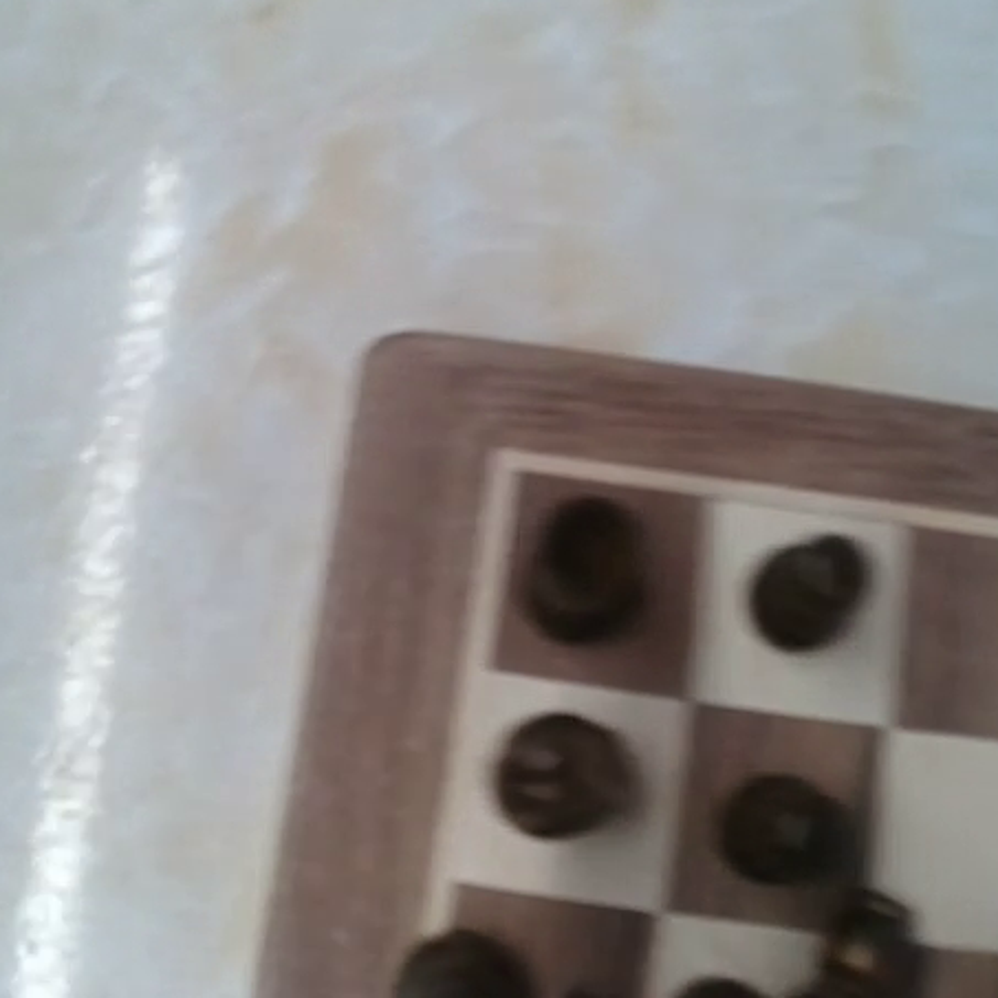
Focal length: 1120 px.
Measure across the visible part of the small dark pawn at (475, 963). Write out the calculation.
True size ~ 1.7 cm
Opposite edges: (404, 963), (521, 963)
Size in the image = 521 - 404 = 117 px
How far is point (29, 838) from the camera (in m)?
0.188
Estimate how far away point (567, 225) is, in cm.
20.8
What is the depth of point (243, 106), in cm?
22.2
